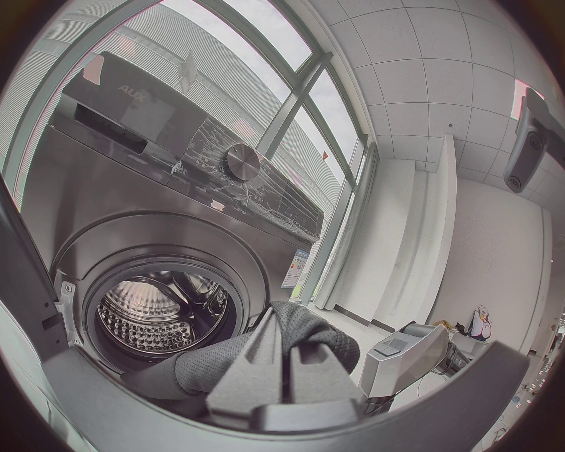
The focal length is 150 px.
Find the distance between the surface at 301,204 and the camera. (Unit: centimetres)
35.9 centimetres
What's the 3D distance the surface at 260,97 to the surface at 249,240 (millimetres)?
1277 millimetres
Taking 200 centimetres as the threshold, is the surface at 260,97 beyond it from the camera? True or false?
False
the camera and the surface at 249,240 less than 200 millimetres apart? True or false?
False
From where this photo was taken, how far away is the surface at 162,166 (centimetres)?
15.5 centimetres
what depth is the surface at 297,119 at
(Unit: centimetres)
125.4 centimetres
